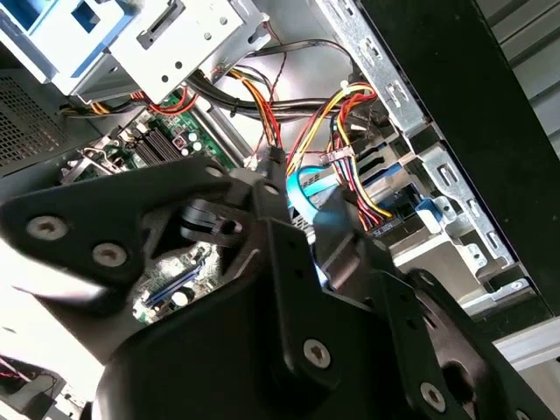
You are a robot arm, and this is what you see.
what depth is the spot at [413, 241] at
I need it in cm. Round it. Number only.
21

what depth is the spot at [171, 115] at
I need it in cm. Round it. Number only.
33

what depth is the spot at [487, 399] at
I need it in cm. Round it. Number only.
8

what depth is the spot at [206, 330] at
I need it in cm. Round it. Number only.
7

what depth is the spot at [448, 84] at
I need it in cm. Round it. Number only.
15

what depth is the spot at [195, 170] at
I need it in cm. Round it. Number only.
11

